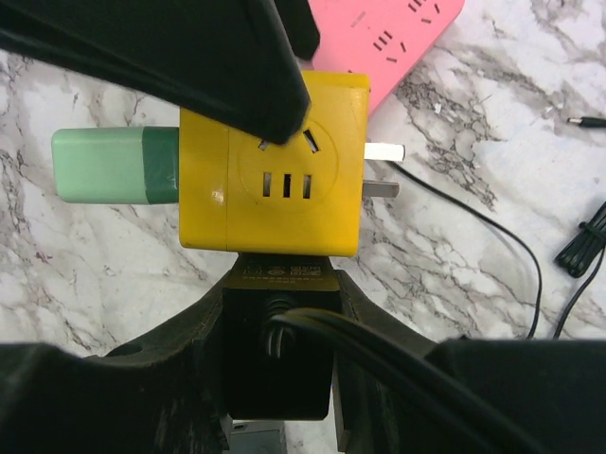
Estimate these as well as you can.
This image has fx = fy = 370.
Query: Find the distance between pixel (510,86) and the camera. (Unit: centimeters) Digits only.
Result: 29.5
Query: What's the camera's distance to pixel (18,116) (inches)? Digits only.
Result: 12.4
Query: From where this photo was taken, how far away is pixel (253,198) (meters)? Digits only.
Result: 0.116
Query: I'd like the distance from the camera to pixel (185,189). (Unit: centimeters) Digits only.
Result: 11.5
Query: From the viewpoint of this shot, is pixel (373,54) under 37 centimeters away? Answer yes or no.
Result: Yes.
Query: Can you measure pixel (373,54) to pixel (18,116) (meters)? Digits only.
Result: 0.302
